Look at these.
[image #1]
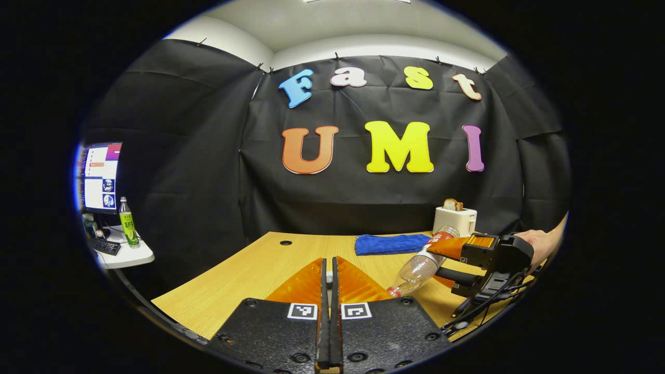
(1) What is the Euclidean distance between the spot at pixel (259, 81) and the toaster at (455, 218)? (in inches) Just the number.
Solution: 59.2
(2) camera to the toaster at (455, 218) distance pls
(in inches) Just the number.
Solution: 20.2
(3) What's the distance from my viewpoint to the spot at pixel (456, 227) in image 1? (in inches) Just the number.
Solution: 19.6
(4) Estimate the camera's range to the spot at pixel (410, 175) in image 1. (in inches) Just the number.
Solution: 28.5
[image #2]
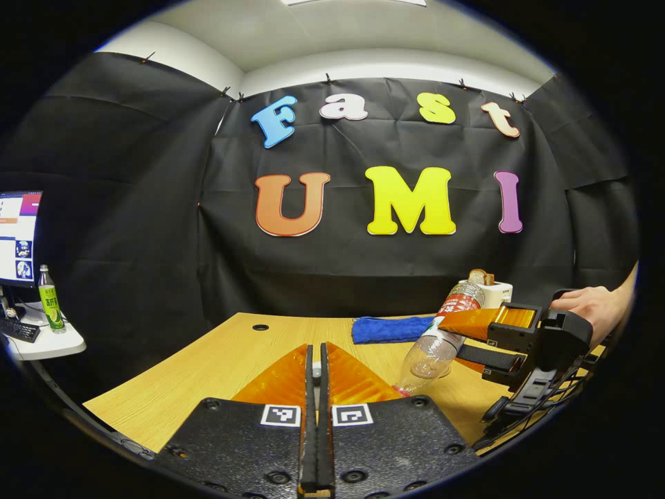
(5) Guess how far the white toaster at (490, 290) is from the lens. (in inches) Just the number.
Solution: 20.6
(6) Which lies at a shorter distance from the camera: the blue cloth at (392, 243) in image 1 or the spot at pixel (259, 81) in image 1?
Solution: blue cloth at (392, 243) in image 1
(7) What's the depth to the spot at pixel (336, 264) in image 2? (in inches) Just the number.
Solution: 30.6
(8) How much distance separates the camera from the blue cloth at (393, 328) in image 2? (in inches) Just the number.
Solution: 24.0
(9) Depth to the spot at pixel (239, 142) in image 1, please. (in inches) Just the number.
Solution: 32.7
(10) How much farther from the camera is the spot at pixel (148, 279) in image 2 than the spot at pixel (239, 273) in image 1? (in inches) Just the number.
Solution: 8.7
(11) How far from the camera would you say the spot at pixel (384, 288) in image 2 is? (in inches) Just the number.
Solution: 29.7
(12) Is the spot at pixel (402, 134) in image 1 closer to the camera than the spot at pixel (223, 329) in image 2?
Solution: no
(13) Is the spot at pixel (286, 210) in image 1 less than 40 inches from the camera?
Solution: yes
